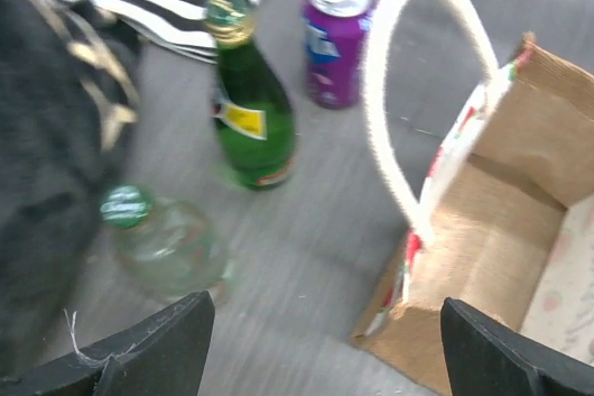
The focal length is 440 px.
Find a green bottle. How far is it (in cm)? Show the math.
Position in the image: (253, 114)
Endpoints: (213, 97), (279, 82)
Apparent size = sqrt((279 - 213)**2 + (97 - 82)**2) = 68 px
Actual size ~ 4.9 cm
Depth = focal length * actual size / apparent size = 440 * 4.9 / 68 = 31.7 cm
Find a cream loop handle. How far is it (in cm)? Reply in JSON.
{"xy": [384, 154], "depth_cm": 20.7}
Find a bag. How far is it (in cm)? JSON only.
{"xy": [547, 219], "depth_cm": 41.4}
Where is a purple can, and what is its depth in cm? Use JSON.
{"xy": [337, 8], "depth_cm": 33.9}
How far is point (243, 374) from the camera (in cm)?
36.7
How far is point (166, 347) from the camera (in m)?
0.110
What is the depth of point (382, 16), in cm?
17.5
